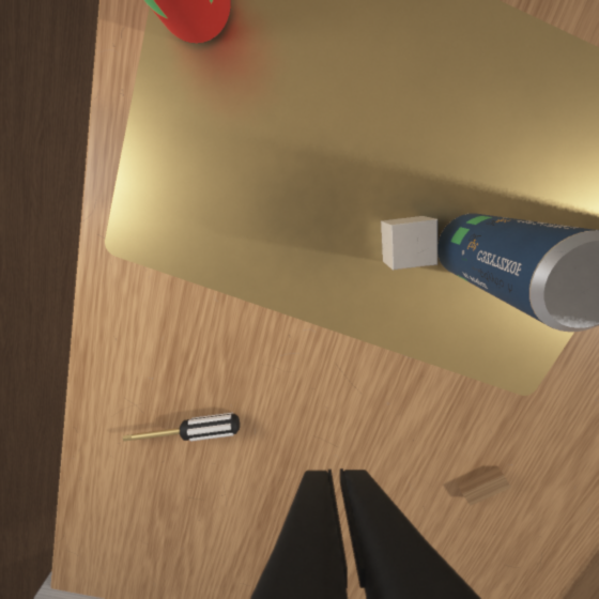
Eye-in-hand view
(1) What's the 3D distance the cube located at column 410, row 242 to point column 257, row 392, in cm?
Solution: Around 20.3 centimeters.
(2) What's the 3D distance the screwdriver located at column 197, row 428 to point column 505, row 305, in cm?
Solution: Around 31.3 centimeters.
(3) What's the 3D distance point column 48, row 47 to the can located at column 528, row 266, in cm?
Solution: Around 139.9 centimeters.
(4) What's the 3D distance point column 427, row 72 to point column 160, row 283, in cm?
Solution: Around 27.6 centimeters.
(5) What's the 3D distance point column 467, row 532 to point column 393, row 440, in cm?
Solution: Around 16.2 centimeters.
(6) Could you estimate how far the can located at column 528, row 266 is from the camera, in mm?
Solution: Its depth is about 177 millimeters.
